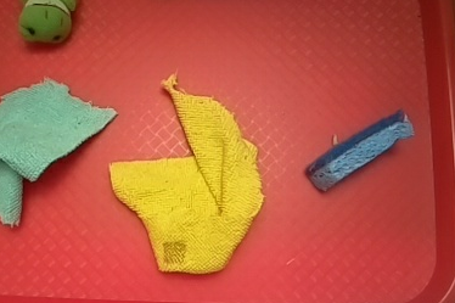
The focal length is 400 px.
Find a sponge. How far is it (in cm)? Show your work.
Location: (358, 152)
Opposite edges: (311, 180), (407, 118)
Size in pixels = √((407 − 311)² + (180 − 118)²) = 114 px
Physical size ≈ 7.4 cm
Distance from the camera = focal length × physical size / size in pixels = 400 × 7.4 / 114 = 26.0 cm
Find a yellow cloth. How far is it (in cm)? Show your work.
Location: (195, 189)
Opposite edges: (150, 243), (232, 115)
Size in pixels = √((232 − 150)² + (243 − 115)²) = 152 px
Physical size ≈ 10.3 cm
Distance from the camera = focal length × physical size / size in pixels = 400 × 10.3 / 152 = 27.1 cm
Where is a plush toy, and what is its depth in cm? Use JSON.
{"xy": [46, 4], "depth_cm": 28.3}
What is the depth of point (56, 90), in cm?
29.4
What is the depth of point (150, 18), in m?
0.30
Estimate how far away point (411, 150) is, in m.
0.28
